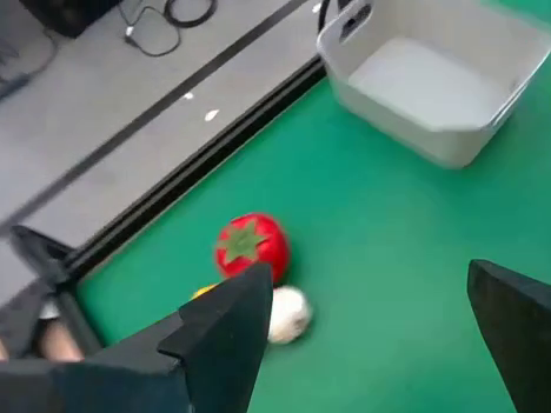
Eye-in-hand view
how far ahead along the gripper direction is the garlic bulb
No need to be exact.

7 inches

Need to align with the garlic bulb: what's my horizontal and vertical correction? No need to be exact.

left: 2 inches, down: 5 inches

